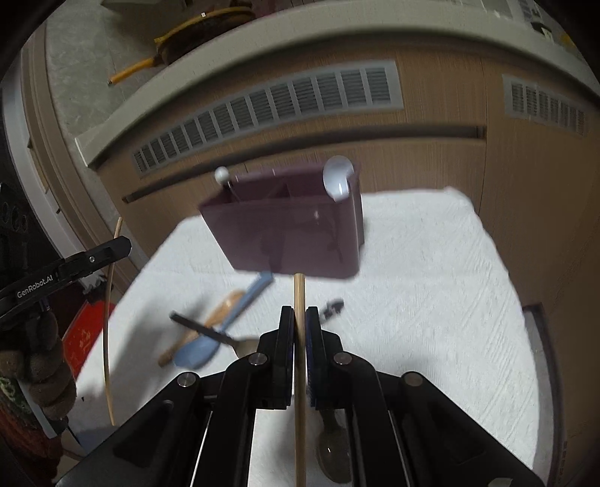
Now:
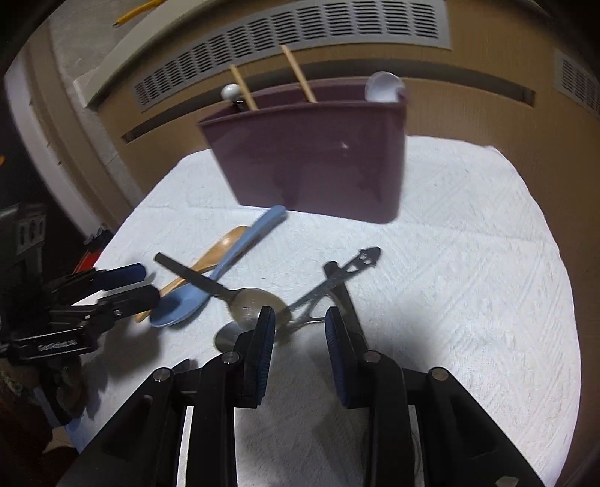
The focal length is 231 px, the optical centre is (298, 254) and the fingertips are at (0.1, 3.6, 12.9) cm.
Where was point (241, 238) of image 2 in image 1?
[240, 301]
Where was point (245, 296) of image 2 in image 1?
[246, 343]
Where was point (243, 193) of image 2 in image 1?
[237, 261]
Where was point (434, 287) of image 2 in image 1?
[386, 324]
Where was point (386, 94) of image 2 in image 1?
[338, 181]
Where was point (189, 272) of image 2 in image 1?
[200, 327]
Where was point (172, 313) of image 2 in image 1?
[191, 358]
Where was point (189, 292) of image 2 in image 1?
[202, 341]
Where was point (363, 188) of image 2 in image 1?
[331, 249]
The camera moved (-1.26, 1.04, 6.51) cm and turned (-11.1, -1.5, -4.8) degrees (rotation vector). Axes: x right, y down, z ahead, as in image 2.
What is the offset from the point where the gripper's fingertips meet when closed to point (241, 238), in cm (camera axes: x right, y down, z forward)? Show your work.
Match in image 1: (240, 301)
Lens distortion: too large to triangulate
Depth ~ 19.6 cm
Right of the camera ~ -5.0 cm
Down from the camera ~ -1.3 cm
Offset = (right, down, depth) - fingertips = (-5.0, -1.3, 19.6) - (0.1, 3.6, 12.9) = (-5.1, -4.9, 6.7) cm
Between the fingers? no
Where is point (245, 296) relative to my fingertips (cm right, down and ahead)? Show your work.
Match in image 1: (246, 343)
Lens distortion: small
With the camera's turn undone = (246, 343) rotated by (11.1, 1.5, 4.8) degrees = (250, 290)
Disparity in y = 290 - 296 = -6 px, too small to triangulate
Depth ~ 16.3 cm
Right of the camera ~ -3.9 cm
Down from the camera ~ 3.0 cm
Offset = (right, down, depth) - fingertips = (-3.9, 3.0, 16.3) - (0.1, 3.6, 12.9) = (-4.0, -0.6, 3.4) cm
Between the fingers? no
